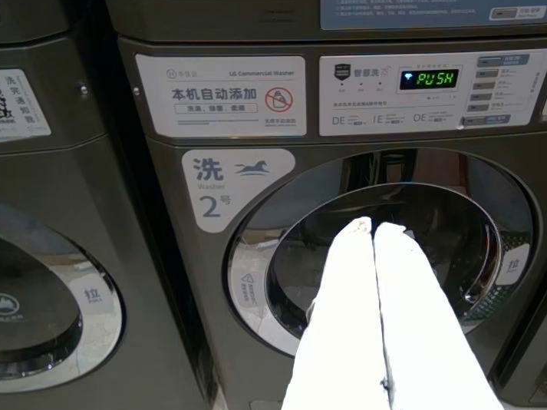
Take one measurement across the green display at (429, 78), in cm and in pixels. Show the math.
True span ≈ 6.9 cm
Edges: (400, 80), (457, 78)
Span in the image = √((457 − 400)² + (80 − 78)²) = 57 px
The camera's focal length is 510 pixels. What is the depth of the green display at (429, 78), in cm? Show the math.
Distance from the camera = focal length × true span ÷ span in the image = 510 × 6.9 ÷ 57 = 61.7 cm
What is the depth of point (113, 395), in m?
1.109
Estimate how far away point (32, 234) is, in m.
0.743
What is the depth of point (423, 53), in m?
0.576
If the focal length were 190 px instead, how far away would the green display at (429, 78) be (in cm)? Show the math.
Distance from the camera = focal length × true span ÷ span in the image = 190 × 6.9 ÷ 57 = 23.0 cm
